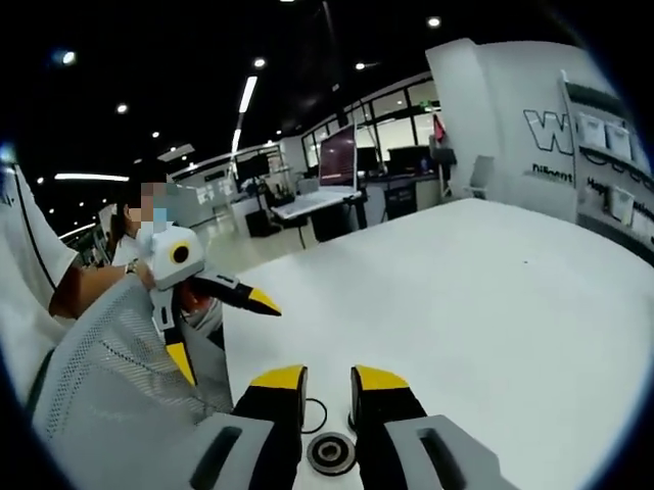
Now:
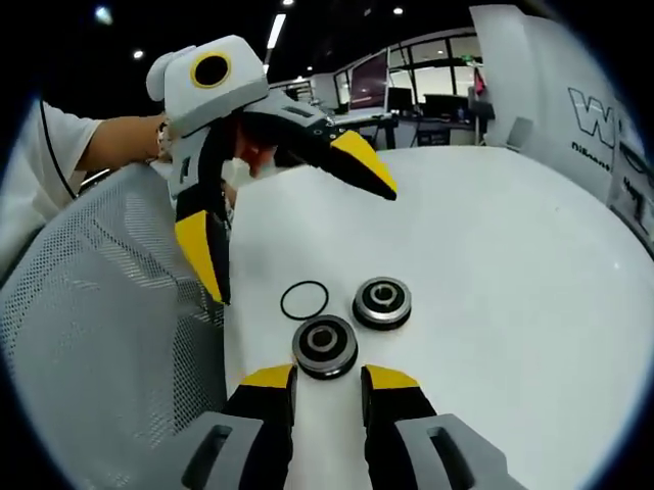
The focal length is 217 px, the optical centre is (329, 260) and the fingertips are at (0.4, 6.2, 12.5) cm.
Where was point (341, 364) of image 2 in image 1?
[347, 467]
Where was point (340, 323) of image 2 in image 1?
[341, 437]
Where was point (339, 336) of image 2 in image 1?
[342, 448]
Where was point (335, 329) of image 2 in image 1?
[338, 443]
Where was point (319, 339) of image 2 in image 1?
[327, 452]
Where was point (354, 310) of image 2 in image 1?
[349, 420]
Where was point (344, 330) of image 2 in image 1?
[345, 442]
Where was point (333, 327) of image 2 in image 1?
[336, 441]
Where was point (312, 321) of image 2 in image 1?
[318, 437]
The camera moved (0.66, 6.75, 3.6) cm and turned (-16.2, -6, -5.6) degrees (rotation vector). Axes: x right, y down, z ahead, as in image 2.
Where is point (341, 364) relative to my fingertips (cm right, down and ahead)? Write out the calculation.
In image 1: (347, 467)
Lens distortion: too large to triangulate
Depth ≈ 12.1 cm
Right of the camera ≈ 0.7 cm
Down from the camera ≈ 6.3 cm
Offset = (right, down, depth) − fingertips = (0.7, 6.3, 12.1) − (0.4, 6.2, 12.5) = (0.3, 0.1, -0.4) cm
Between the fingers? yes
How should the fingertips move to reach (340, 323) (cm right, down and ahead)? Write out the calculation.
In image 1: (341, 437)
Lens distortion: too large to triangulate
Depth ≈ 14.1 cm
Right of the camera = (x − centre x) × depth / focal length = (340 − 329) × 14.1 / 217 = 0.7 cm
Down from the camera = (y − centre y) × depth / focal length = (323 − 260) × 14.1 / 217 = 4.1 cm
Offset = (right, down, depth) − fingertips = (0.7, 4.1, 14.1) − (0.4, 6.2, 12.5) = (0.3, -2.1, 1.6) cm
Between the fingers? no
